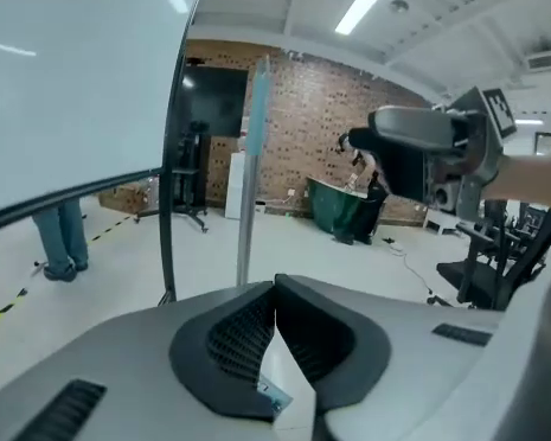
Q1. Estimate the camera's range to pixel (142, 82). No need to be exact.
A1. 0.2 m

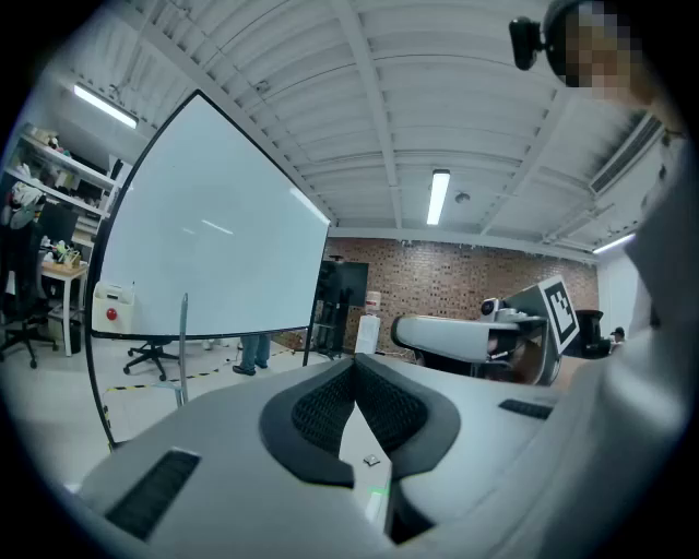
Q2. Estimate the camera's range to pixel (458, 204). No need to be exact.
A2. 2.3 m

